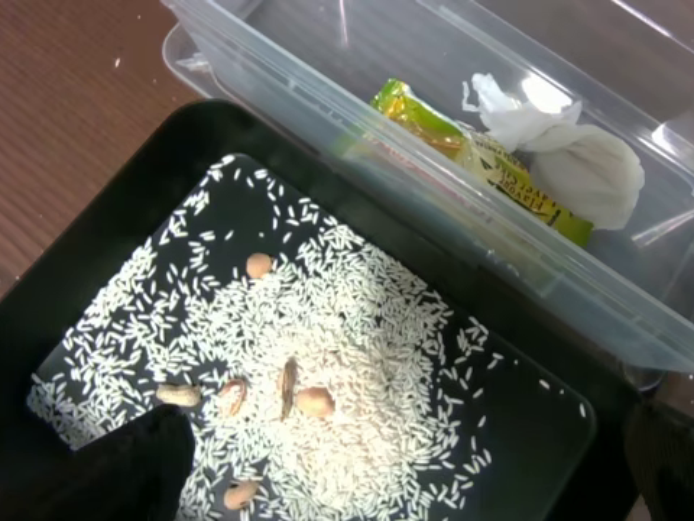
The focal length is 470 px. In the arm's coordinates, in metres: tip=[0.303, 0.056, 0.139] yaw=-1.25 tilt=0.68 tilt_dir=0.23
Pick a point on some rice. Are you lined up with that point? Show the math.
Rice: at (359, 377)
Where the gripper would land if lowered vertically: (380, 391)
Gap right in the picture ~ -0.011 m
Gap up in the picture ~ 0.007 m
Picture right, in the arm's axes = (cos(yaw), sin(yaw)) = (cos(-1.25), sin(-1.25)) = (0.315, -0.949)
Picture up, in the arm's axes = (-sin(yaw), cos(yaw)) = (0.949, 0.315)
Move = gap right * picture right + gap up * picture up = -0.011 * (0.315, -0.949) + 0.007 * (0.949, 0.315) = (0.003, 0.013) m
Target = tip + move = (0.303, 0.056) + (0.003, 0.013) = (0.306, 0.069) m
Distance to move = sqrt(0.003**2 + 0.013**2) = 0.013 m
Lined up (within 0.02 m)? 0.013 < 0.02, so yes
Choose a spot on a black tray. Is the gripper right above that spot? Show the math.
Black tray: at (142, 190)
Where the gripper would land if lowered vertically: (380, 391)
Gap right in the picture ~ -0.122 m
Gap up in the picture ~ 0.096 m
Picture right, in the arm's axes = (cos(yaw), sin(yaw)) = (cos(-1.25), sin(-1.25)) = (0.315, -0.949)
Picture up, in the arm's axes = (-sin(yaw), cos(yaw)) = (0.949, 0.315)
Move = gap right * picture right + gap up * picture up = -0.122 * (0.315, -0.949) + 0.096 * (0.949, 0.315) = (0.053, 0.146) m
Target = tip + move = (0.303, 0.056) + (0.053, 0.146) = (0.356, 0.202) m
Distance to move = sqrt(0.053**2 + 0.146**2) = 0.155 m
Lined up (within 0.02 m)? 0.155 >= 0.02, so no
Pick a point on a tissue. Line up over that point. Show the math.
Tissue: at (576, 152)
Where the gripper would land if lowered vertically: (380, 391)
Gap right in the picture ~ 0.093 m
Gap up in the picture ~ 0.116 m
Picture right, in the arm's axes = (cos(yaw), sin(yaw)) = (cos(-1.25), sin(-1.25)) = (0.315, -0.949)
Picture up, in the arm's axes = (-sin(yaw), cos(yaw)) = (0.949, 0.315)
Move = gap right * picture right + gap up * picture up = 0.093 * (0.315, -0.949) + 0.116 * (0.949, 0.315) = (0.139, -0.052) m
Target = tip + move = (0.303, 0.056) + (0.139, -0.052) = (0.442, 0.004) m
Distance to move = sqrt(0.139**2 + (-0.052)**2) = 0.148 m
Lined up already (within 0.02 m)? 0.148 >= 0.02, so no
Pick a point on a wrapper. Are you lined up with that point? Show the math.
Wrapper: at (431, 122)
Where the gripper would land if lowered vertically: (380, 391)
Gap right in the picture ~ 0.024 m
Gap up in the picture ~ 0.138 m
Picture right, in the arm's axes = (cos(yaw), sin(yaw)) = (cos(-1.25), sin(-1.25)) = (0.315, -0.949)
Picture up, in the arm's axes = (-sin(yaw), cos(yaw)) = (0.949, 0.315)
Move = gap right * picture right + gap up * picture up = 0.024 * (0.315, -0.949) + 0.138 * (0.949, 0.315) = (0.139, 0.021) m
Target = tip + move = (0.303, 0.056) + (0.139, 0.021) = (0.442, 0.077) m
Distance to move = sqrt(0.139**2 + 0.021**2) = 0.141 m
Lined up (within 0.02 m)? 0.141 >= 0.02, so no
